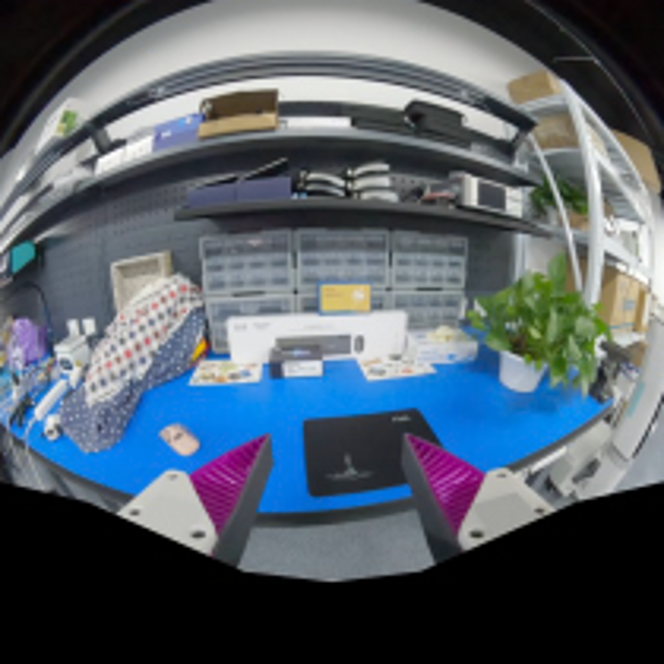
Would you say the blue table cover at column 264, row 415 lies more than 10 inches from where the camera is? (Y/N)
Y.
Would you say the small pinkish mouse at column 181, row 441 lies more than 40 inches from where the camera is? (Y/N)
N.
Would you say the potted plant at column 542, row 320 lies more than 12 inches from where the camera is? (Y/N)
Y.
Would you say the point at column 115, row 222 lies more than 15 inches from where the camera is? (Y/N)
Y.
